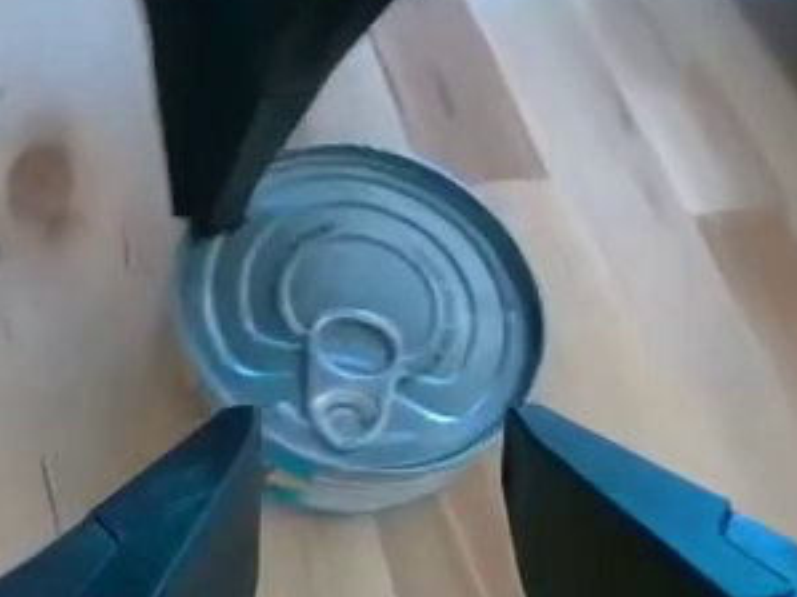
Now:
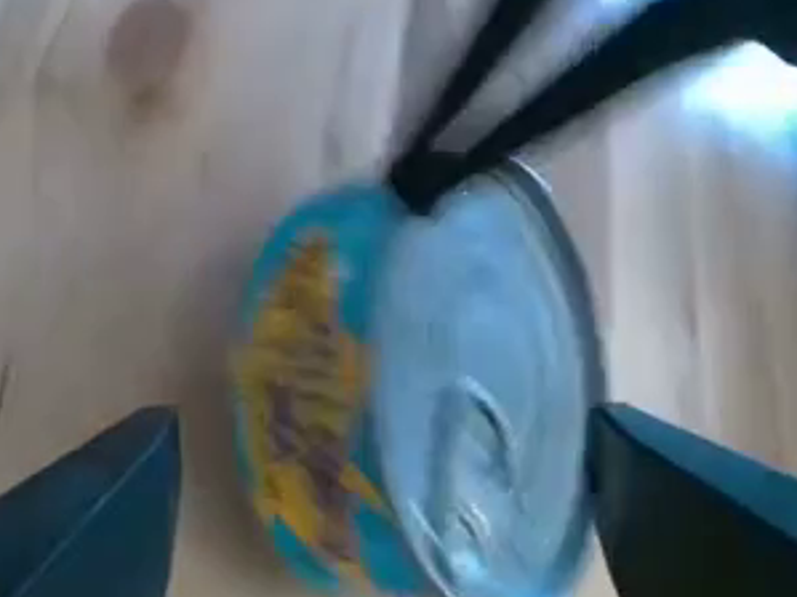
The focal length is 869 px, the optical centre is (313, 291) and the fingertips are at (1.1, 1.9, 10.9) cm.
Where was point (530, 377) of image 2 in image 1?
[419, 271]
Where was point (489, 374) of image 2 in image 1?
[353, 295]
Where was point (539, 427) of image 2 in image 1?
[446, 297]
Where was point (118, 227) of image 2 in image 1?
[77, 323]
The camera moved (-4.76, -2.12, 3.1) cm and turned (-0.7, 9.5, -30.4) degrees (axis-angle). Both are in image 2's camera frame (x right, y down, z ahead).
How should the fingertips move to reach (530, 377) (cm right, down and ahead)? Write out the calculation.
In image 1: (419, 271)
Lens distortion: small
Without the rotation = (419, 271) rotated by (0.7, -9.5, 30.4) degrees = (279, 280)
Shift in x = 279 − 530 = -251 px
Pixels from centre = 279 − 313 = -34 px
Depth = (focal length × move right − pixels from centre × move ahead) / shift = (869 × (-4.76) − (-34) × 3.1) / (-251) = (-4136.44 − (-105.4)) / (-251) = -4031.04 / (-251) = 16.1 cm
Right of the camera = (x − centre x) × depth / focal length = (530 − 313) × 16.1 / 869 = 4.0 cm
Down from the camera = (y − centre y) × depth / focal length = (377 − 291) × 16.1 / 869 = 1.6 cm
Offset = (right, down, depth) − fingertips = (4.0, 1.6, 16.1) − (1.1, 1.9, 10.9) = (2.9, -0.3, 5.2) cm
Between the fingers? no
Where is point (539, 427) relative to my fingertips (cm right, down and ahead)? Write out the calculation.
In image 1: (446, 297)
Lens distortion: small
Without the rotation = (446, 297) rotated by (0.7, -9.5, 30.4) degrees = (289, 315)
Shift in x = 289 − 539 = -250 px
Pixels from centre = 289 − 313 = -24 px
Depth = (focal length × move right − pixels from centre × move ahead) / shift = (869 × (-4.76) − (-24) × 3.1) / (-250) = (-4136.44 − (-74.4)) / (-250) = -4062.04 / (-250) = 16.2 cm
Right of the camera = (x − centre x) × depth / focal length = (539 − 313) × 16.2 / 869 = 4.2 cm
Down from the camera = (y − centre y) × depth / focal length = (427 − 291) × 16.2 / 869 = 2.5 cm
Offset = (right, down, depth) − fingertips = (4.2, 2.5, 16.2) − (1.1, 1.9, 10.9) = (3.1, 0.6, 5.3) cm
Between the fingers? no
